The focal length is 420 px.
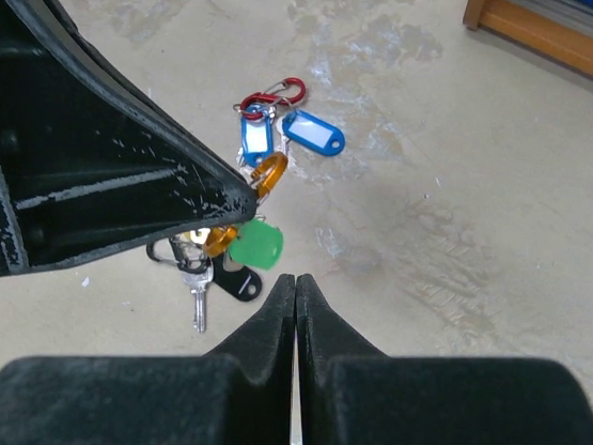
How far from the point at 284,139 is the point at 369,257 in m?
0.106

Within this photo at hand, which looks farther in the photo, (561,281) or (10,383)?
(561,281)

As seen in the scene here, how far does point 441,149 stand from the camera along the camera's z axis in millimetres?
289

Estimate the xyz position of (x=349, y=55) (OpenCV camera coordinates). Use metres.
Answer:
(0.040, -0.126, 0.320)

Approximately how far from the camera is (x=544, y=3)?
0.297 m

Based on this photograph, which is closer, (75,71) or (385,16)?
(75,71)

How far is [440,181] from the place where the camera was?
0.931ft

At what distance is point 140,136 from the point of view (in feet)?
0.433

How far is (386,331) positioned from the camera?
26.5 cm

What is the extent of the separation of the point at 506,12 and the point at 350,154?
0.138 m

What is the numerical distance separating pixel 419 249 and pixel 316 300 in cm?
17.8

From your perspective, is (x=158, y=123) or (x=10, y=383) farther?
(x=158, y=123)

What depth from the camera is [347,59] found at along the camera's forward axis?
1.048 feet

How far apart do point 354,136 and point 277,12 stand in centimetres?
12.7

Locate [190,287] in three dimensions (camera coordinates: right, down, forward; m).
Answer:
(-0.074, 0.045, 0.293)

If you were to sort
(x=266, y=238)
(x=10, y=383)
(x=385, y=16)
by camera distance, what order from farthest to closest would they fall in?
(x=385, y=16), (x=266, y=238), (x=10, y=383)

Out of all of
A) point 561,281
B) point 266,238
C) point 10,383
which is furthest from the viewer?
point 561,281

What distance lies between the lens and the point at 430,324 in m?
0.261

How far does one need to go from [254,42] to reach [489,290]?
0.831 feet

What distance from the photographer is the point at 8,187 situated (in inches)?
4.33

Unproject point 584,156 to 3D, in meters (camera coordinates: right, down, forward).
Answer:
(0.189, -0.043, 0.272)

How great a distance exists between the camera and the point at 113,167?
0.133m

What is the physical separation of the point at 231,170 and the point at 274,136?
162 millimetres
